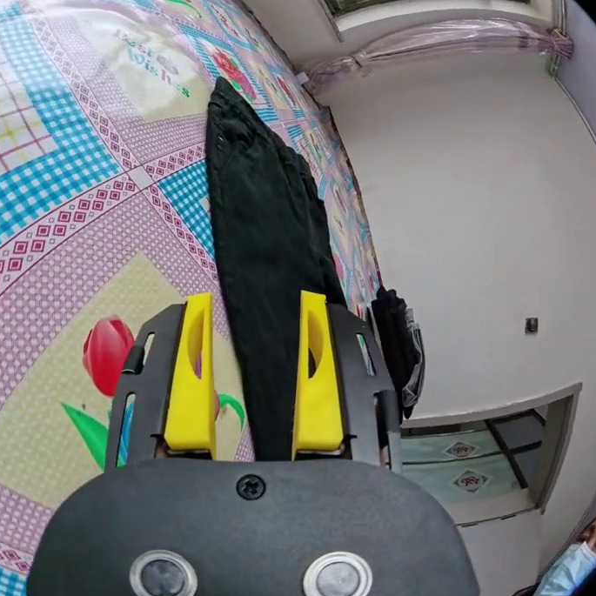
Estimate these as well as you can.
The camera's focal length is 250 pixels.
the point at (251, 150) depth (mm): 379
sensor-to-point at (194, 170) distance (mm): 252
the point at (217, 184) range from camera (mm): 277
viewer distance to the point at (320, 395) (mm): 77
depth excess of the point at (163, 169) over the point at (115, 176) (mm): 51
camera-to-point at (235, 348) distance (mm): 268
